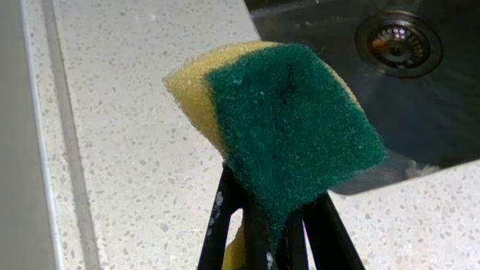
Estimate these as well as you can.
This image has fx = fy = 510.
Tell me how wide the round drain is. I need it in cm. No need to be exact. Answer: Approximately 12 centimetres
Who is nearer to the camera, the round drain or the green-and-yellow sponge? Answer: The green-and-yellow sponge
Not the pixel distance, the real one: how far is the green-and-yellow sponge at (x=262, y=96) from the round drain at (x=397, y=41)? I need it in cm. No need to be exact. Answer: Approximately 68 centimetres
